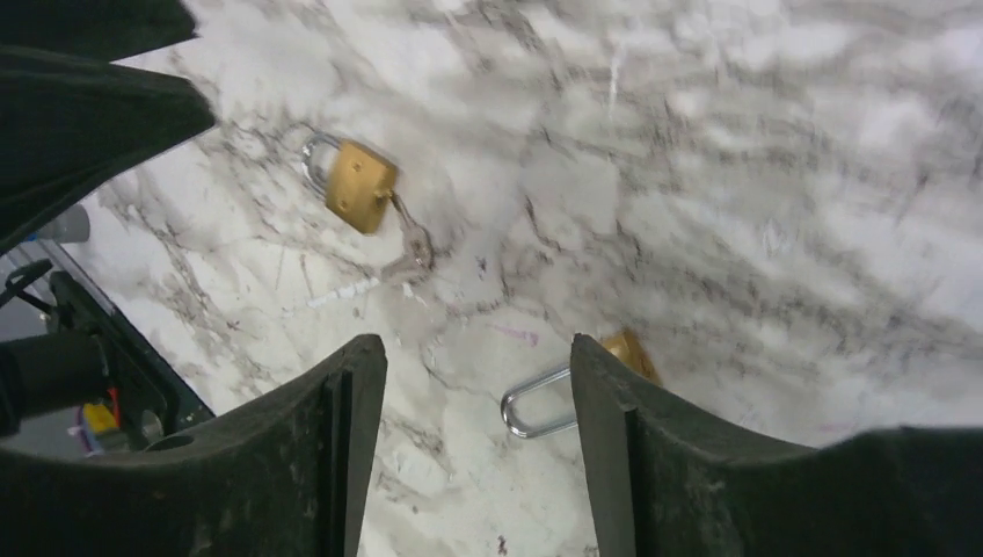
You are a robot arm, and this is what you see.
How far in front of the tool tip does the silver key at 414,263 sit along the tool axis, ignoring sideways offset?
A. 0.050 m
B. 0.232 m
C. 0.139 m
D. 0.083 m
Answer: D.
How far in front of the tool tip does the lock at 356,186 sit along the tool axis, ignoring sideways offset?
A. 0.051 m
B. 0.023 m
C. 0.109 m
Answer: C.
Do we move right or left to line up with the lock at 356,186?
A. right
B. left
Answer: B.
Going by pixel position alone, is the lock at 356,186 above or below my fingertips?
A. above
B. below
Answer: A.
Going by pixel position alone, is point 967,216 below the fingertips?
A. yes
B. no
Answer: B.
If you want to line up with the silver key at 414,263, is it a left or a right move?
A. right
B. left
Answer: B.
